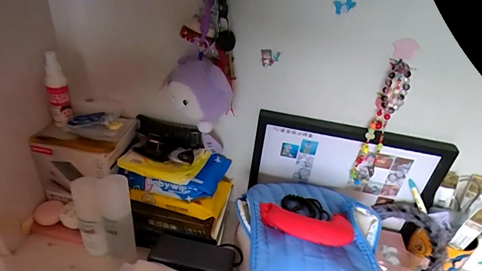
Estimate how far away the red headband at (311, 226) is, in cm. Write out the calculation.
Edge pixels: (261, 218), (354, 233)
Actual span ≈ 13.7 cm
Apparent span = √((354 - 261)² + (233 - 218)²) = 94 px
Focal length ≈ 330 px
Depth = focal length × actual span / apparent span = 330 × 13.7 / 94 = 48.1 cm
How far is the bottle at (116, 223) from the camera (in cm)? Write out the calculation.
Edge pixels: (113, 174), (124, 261)
Actual span ≈ 13.5 cm
Apparent span = √((124 - 113)² + (261 - 174)²) = 88 px
Depth = focal length × actual span / apparent span = 330 × 13.5 / 88 = 50.6 cm
